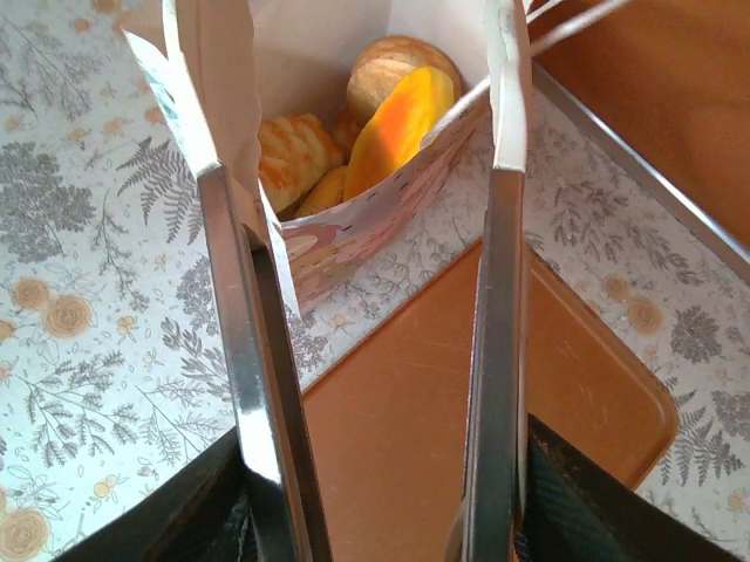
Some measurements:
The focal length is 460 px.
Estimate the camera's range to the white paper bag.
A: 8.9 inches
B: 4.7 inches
B
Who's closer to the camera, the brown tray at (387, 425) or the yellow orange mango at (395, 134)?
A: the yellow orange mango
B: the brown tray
A
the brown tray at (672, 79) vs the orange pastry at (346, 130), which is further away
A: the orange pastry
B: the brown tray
B
